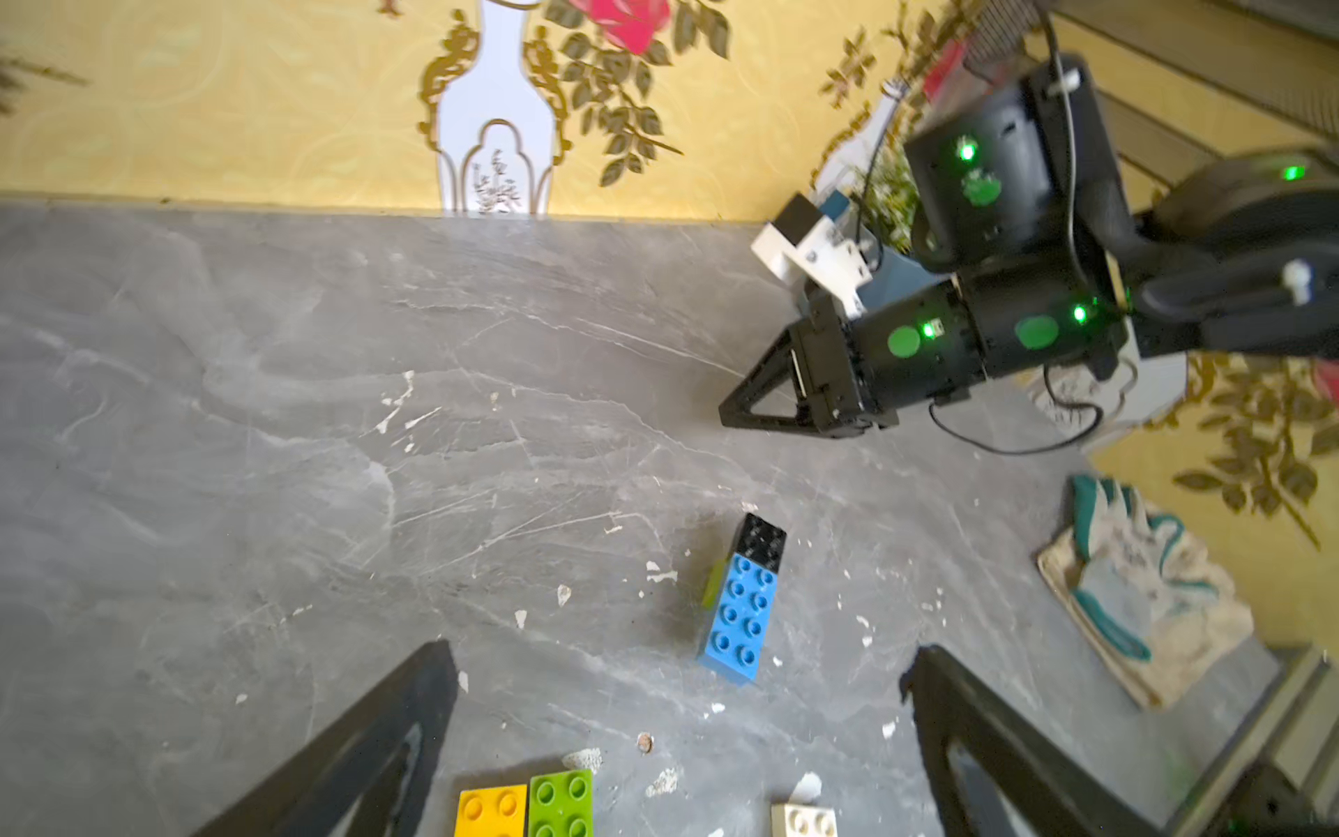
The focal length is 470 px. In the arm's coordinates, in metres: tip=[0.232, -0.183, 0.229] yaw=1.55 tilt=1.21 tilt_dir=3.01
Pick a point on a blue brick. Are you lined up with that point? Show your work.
Blue brick: at (741, 617)
Spot straight below the gripper: (560, 779)
Offset right in the image ≈ 0.093 m
Offset up in the image ≈ 0.073 m
Image right, in the arm's axes = (cos(yaw), sin(yaw)) = (cos(1.55), sin(1.55)) = (0.021, 1.000)
Image up, in the arm's axes = (-sin(yaw), cos(yaw)) = (-1.000, 0.021)
Move = offset right * image right + offset up * image up = 0.093 * (0.021, 1.000) + 0.073 * (-1.000, 0.021) = (-0.071, 0.095) m
Goal = tip + move = (0.232, -0.183) + (-0.071, 0.095) = (0.161, -0.088) m
Length of the move = sqrt((-0.071)^2 + 0.095^2) = 0.119 m
Lined up (within 0.02 m)? 0.119 >= 0.02, so no
